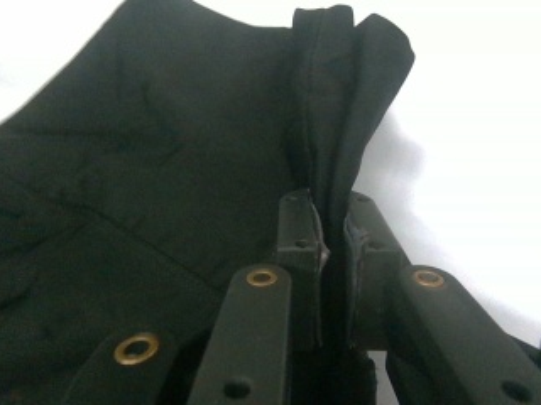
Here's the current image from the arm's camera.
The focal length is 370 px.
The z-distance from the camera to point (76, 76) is 16.5 centimetres.
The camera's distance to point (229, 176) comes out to 13.8 centimetres.
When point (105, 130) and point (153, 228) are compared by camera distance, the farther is point (105, 130).
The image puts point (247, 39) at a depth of 16.0 centimetres.
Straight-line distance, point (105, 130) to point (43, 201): 3.8 centimetres.
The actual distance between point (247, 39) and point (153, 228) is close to 9.0 centimetres.
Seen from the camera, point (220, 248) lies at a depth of 13.5 centimetres.
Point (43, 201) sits 15.0 centimetres from the camera.
